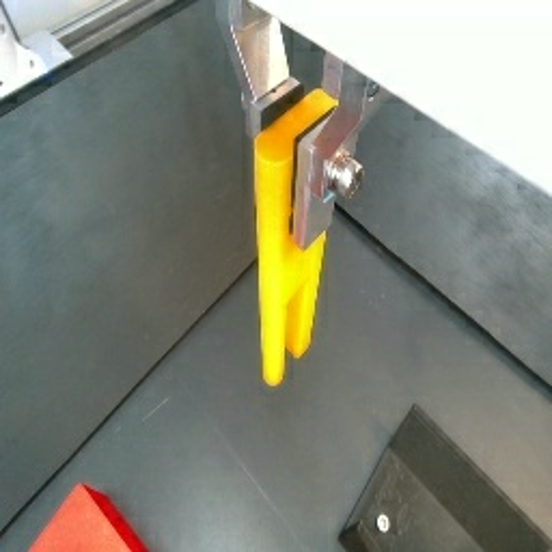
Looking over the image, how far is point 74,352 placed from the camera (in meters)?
0.306

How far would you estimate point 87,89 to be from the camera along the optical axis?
29.8 centimetres

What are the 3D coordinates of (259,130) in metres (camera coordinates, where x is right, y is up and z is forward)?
(-0.004, 0.044, 0.132)

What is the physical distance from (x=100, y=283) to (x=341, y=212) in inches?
11.55

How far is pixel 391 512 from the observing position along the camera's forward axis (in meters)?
0.291

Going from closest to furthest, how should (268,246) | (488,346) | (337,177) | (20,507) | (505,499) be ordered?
1. (337,177)
2. (268,246)
3. (505,499)
4. (20,507)
5. (488,346)

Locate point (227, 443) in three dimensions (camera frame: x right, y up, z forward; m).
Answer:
(-0.040, -0.118, 0.322)

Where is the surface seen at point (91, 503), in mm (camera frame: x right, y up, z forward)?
(-136, -129, 255)

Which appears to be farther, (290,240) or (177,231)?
(177,231)

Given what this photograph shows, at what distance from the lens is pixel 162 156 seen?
337mm

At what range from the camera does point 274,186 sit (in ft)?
0.438

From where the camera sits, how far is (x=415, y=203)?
391 millimetres

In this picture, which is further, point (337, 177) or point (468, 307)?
point (468, 307)

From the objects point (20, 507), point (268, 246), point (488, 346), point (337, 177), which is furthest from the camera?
point (488, 346)

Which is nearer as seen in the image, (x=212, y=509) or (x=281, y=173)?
(x=281, y=173)

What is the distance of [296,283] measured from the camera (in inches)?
7.28

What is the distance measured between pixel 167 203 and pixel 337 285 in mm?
202

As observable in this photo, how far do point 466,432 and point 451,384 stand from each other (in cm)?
3.7

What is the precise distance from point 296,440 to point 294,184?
23.9 cm

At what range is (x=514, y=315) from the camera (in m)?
0.347

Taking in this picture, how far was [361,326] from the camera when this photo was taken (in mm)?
375

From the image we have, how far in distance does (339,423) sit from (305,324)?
14.6cm

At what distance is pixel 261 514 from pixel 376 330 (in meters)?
0.185
